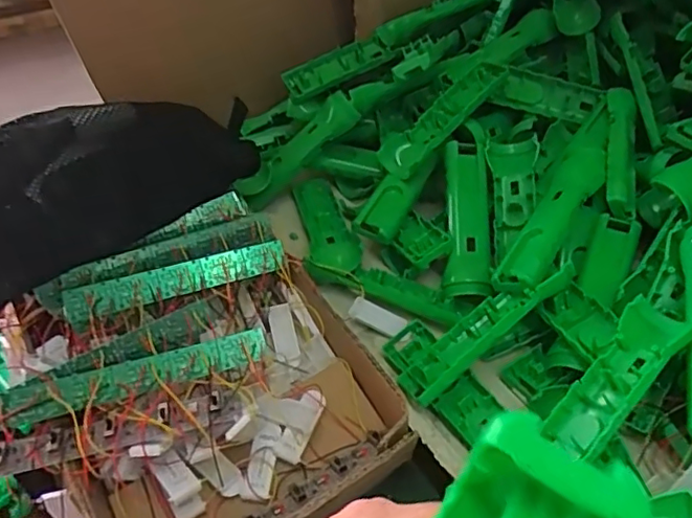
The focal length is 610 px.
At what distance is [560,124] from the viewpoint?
2.007 ft

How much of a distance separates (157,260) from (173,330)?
2.75 inches

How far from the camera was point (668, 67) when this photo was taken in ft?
1.923

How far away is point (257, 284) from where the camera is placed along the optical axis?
530 mm

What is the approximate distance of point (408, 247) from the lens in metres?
0.551

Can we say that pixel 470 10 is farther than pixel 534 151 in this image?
Yes

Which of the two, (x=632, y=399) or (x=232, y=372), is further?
(x=232, y=372)

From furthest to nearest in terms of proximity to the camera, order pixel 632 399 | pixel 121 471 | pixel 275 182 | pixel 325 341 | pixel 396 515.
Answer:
pixel 275 182 → pixel 325 341 → pixel 121 471 → pixel 632 399 → pixel 396 515

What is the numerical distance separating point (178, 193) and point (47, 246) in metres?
0.097

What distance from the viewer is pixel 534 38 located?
0.631 metres

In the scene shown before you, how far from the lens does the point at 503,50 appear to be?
0.628 meters

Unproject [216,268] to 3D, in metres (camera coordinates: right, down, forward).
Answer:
(-0.101, 0.007, 0.487)

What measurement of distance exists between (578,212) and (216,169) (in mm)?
317

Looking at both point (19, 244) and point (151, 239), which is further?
point (151, 239)

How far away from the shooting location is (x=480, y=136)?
0.571 meters

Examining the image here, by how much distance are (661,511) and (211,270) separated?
0.351 m

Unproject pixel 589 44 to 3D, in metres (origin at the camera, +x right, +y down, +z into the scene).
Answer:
(0.255, -0.225, 0.617)

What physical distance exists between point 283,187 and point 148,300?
0.223 m

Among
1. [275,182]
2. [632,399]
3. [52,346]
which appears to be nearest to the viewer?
[632,399]

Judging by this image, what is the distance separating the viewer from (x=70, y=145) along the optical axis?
0.439 meters

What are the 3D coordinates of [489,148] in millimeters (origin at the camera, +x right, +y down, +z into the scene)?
(137, -106, 571)

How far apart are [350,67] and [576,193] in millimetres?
267

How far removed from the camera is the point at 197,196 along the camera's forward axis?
0.494 metres
